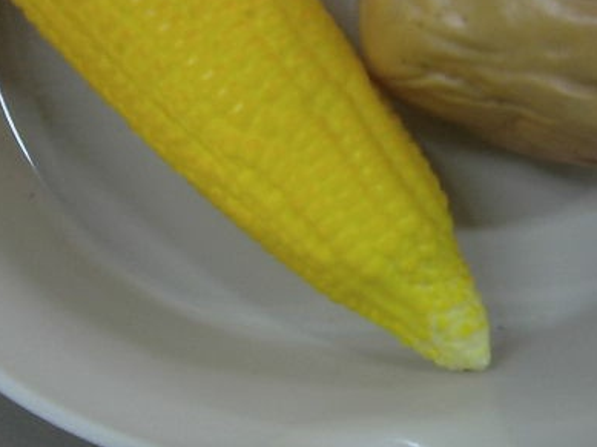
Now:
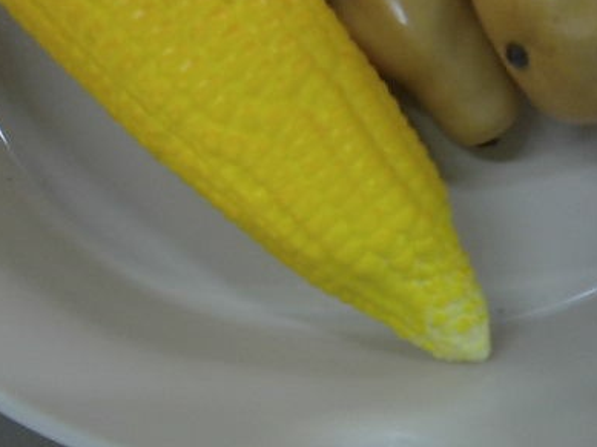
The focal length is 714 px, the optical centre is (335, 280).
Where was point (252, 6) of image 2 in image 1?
moved
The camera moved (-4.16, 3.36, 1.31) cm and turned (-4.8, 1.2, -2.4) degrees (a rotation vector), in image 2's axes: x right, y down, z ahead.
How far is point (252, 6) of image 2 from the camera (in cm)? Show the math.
In image 1: it moved, so can't triangulate
Depth by eye ≈ 13.1 cm
